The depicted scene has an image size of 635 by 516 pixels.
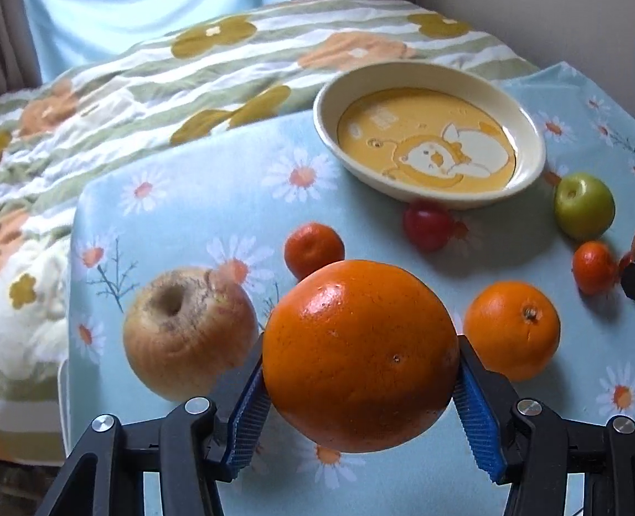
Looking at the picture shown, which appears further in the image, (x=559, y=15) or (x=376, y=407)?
(x=559, y=15)

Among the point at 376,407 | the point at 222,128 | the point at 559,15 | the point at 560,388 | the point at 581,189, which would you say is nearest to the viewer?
the point at 376,407

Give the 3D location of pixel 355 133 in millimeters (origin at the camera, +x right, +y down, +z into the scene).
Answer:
(31, -109, 282)

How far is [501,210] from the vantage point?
240 mm

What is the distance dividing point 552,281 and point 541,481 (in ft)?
0.678

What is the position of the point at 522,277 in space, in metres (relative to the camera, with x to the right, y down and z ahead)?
(0.143, 0.014, 0.208)

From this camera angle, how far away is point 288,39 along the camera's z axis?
79.8 cm

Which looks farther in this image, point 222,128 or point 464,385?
point 222,128

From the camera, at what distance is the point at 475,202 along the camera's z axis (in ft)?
0.692

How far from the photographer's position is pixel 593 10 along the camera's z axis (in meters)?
0.504

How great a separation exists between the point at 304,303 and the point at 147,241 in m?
0.203

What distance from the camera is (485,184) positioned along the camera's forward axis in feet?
0.801

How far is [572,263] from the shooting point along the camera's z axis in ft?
0.638

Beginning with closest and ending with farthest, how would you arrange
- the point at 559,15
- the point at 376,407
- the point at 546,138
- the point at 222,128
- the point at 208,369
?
the point at 376,407
the point at 208,369
the point at 546,138
the point at 222,128
the point at 559,15

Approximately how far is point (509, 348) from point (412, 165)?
0.542ft

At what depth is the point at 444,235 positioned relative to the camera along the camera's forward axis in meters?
0.209

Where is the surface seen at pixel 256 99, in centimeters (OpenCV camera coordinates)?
(-12.8, -30.6, 61.2)

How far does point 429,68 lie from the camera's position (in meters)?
0.304

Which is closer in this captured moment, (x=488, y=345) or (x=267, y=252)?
(x=488, y=345)

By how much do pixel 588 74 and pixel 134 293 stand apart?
3.737 ft

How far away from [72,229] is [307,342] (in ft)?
0.899

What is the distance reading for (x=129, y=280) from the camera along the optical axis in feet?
0.745

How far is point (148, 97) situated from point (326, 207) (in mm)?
713
